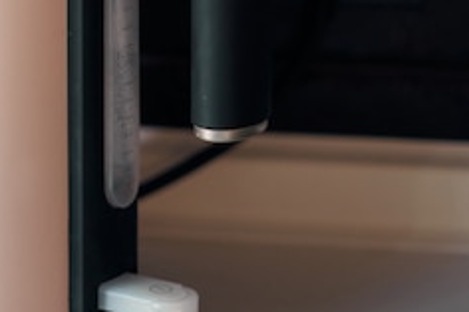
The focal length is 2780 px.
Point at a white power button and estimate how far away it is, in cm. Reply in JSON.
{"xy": [150, 299], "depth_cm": 97.0}
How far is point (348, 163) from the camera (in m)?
1.142
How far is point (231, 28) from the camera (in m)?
0.933
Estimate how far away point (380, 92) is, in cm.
115.0
